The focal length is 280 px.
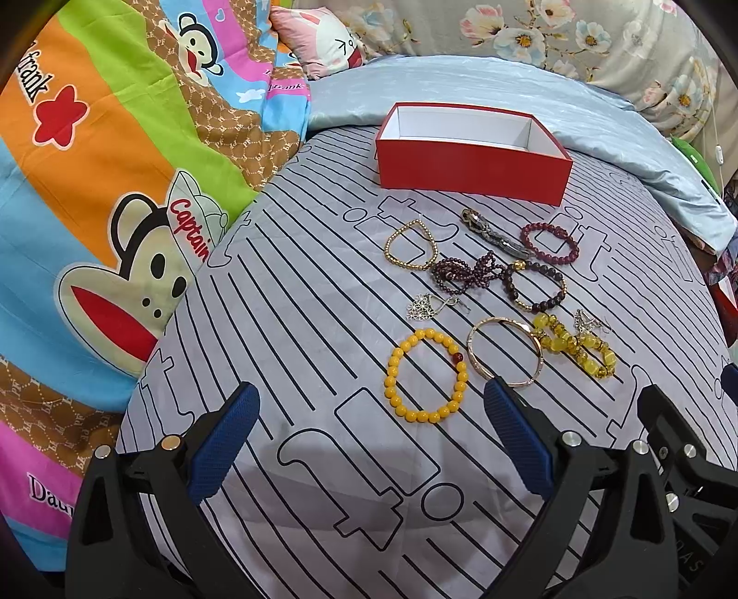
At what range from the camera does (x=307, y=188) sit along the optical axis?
0.345 m

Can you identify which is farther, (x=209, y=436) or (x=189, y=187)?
(x=189, y=187)

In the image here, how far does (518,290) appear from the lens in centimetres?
22.0

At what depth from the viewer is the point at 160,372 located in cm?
20.6

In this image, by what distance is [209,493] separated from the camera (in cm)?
6.1

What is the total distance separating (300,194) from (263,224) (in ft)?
0.211

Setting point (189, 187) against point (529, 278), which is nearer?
point (529, 278)

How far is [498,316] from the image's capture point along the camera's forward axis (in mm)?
209

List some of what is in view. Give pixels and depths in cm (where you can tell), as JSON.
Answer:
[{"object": "amber bead bracelet", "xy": [577, 346]}, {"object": "yellow bead bracelet", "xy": [427, 376]}, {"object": "silver charm", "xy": [427, 307], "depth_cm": 22.2}, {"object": "bed", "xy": [323, 323], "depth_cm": 22.5}, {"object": "watch", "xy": [494, 237], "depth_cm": 25.5}, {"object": "gold triangular chain", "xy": [411, 247]}]

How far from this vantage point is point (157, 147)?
211 mm

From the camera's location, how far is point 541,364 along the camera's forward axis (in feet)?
0.584

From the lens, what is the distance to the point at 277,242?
289mm

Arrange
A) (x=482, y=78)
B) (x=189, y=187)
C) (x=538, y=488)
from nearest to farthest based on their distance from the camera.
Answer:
(x=538, y=488), (x=189, y=187), (x=482, y=78)

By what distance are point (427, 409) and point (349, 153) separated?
38.2 cm

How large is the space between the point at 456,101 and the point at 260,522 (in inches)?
26.86

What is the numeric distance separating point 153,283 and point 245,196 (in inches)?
7.51

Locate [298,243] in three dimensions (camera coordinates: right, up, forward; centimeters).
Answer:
(-7.3, 5.8, 28.4)

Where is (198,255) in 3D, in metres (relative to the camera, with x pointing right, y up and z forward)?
(-0.202, 0.052, 0.291)
